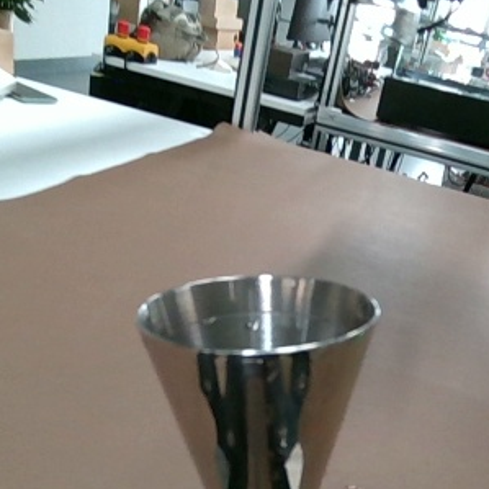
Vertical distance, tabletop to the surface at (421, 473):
0 centimetres
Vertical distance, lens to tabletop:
26 centimetres
